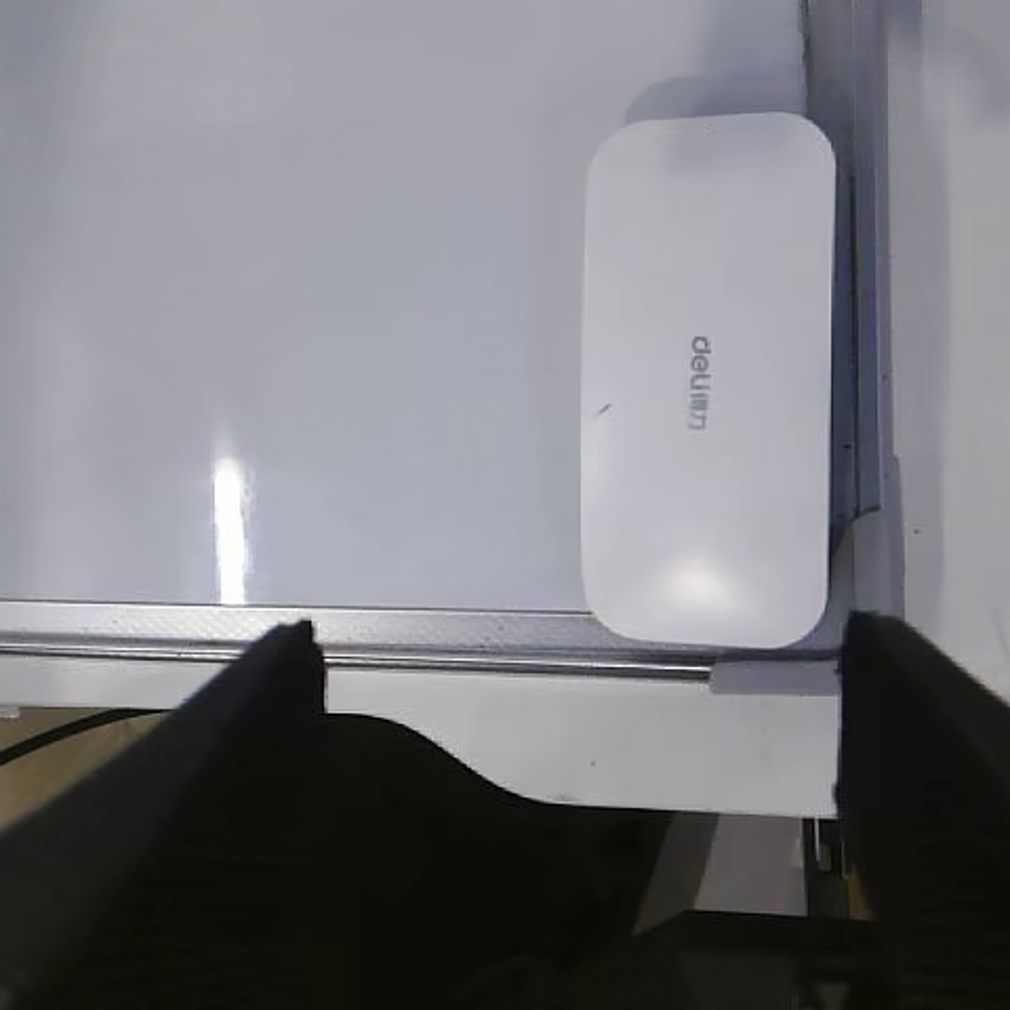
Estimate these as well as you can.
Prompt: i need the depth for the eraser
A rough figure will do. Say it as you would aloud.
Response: twenty-eight centimetres

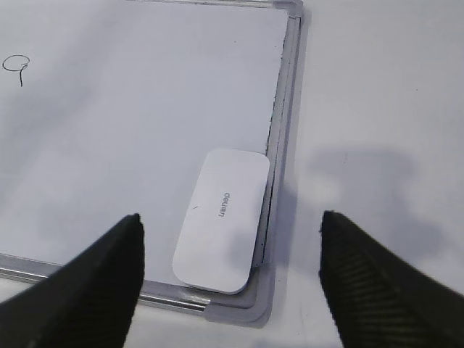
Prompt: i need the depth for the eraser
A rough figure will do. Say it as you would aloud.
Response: thirty-two centimetres

